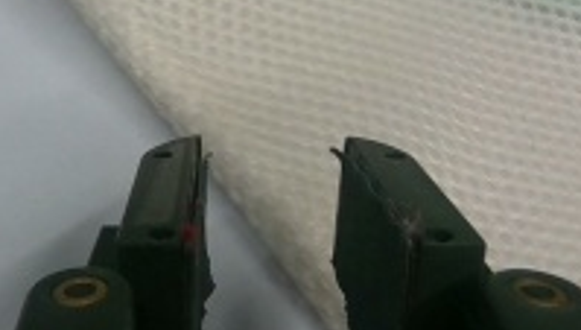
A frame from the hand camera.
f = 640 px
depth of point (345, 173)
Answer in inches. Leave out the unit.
3.8
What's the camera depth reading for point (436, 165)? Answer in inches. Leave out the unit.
5.9
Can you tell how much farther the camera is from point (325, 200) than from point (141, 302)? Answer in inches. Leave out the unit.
2.6
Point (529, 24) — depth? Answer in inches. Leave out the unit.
6.8
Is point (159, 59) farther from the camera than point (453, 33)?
No
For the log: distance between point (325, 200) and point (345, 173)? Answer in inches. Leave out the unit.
1.6
